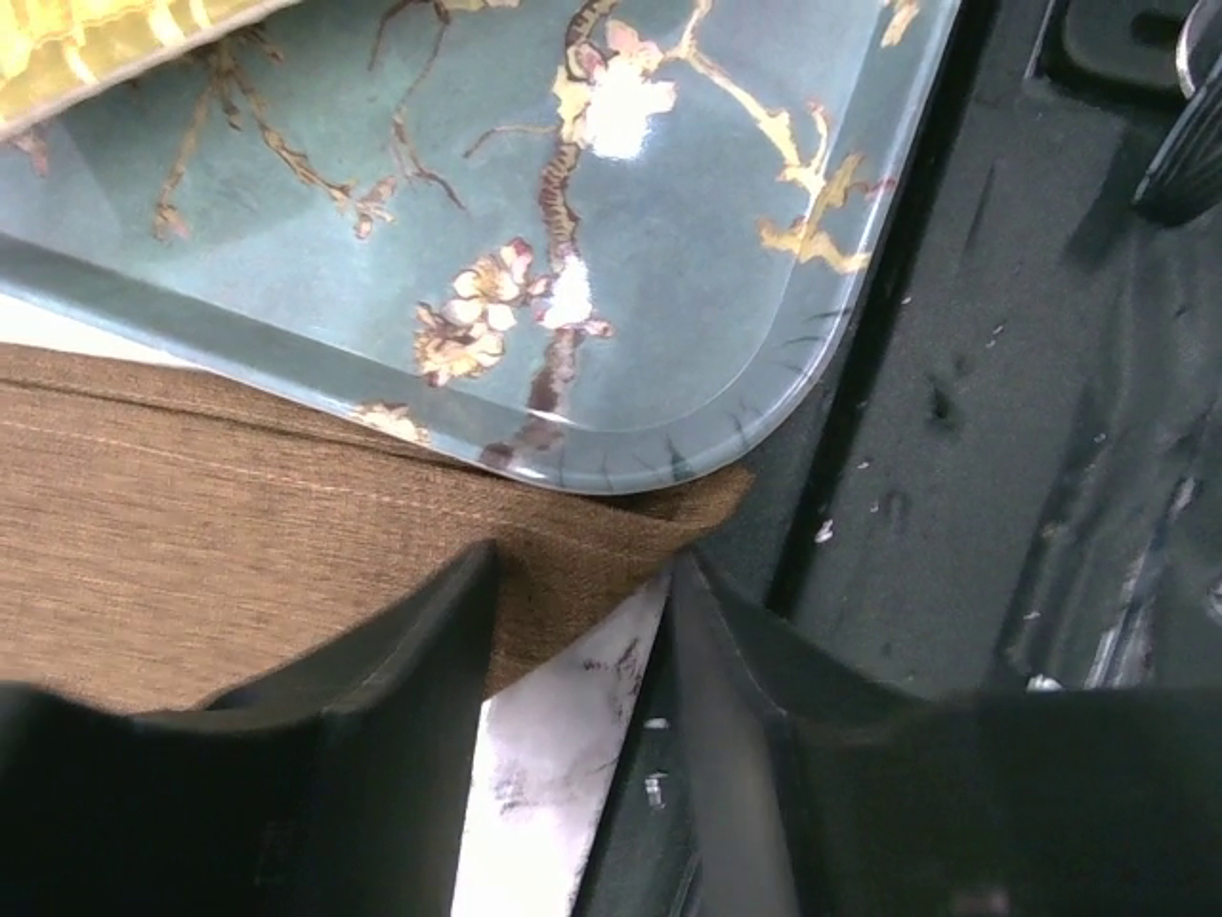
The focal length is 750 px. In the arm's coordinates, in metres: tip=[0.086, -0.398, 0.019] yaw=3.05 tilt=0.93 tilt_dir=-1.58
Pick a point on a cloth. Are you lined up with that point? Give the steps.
Cloth: at (201, 526)
Going straight down, the gripper lands at: (584, 562)
Offset right in the image ≈ -0.083 m
Offset up in the image ≈ 0.007 m
Image right, in the arm's axes = (cos(yaw), sin(yaw)) = (cos(3.05), sin(3.05)) = (-0.996, 0.091)
Image up, in the arm's axes = (-sin(yaw), cos(yaw)) = (-0.091, -0.996)
Move = offset right · image right + offset up · image up = -0.083 · (-0.996, 0.091) + 0.007 · (-0.091, -0.996) = (0.082, -0.015) m
Goal = tip + move = (0.086, -0.398) + (0.082, -0.015) = (0.168, -0.413) m
Distance to move = √(0.082² + (-0.015)²) = 0.083 m
Lined up (within 0.02 m)? 0.083 ≥ 0.02, so no
